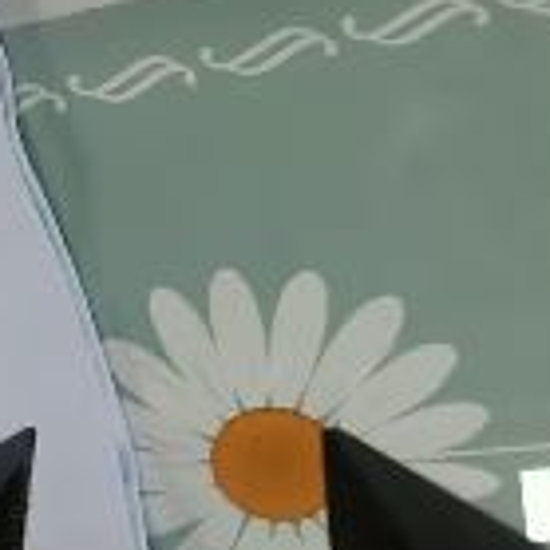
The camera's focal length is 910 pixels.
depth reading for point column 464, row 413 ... 25.6 centimetres
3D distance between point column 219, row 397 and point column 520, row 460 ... 8.5 centimetres
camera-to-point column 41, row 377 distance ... 27.2 centimetres
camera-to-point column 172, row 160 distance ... 24.3 centimetres
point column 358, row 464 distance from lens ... 17.6 centimetres
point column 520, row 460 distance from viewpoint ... 26.1 centimetres
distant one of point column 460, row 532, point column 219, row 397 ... point column 219, row 397
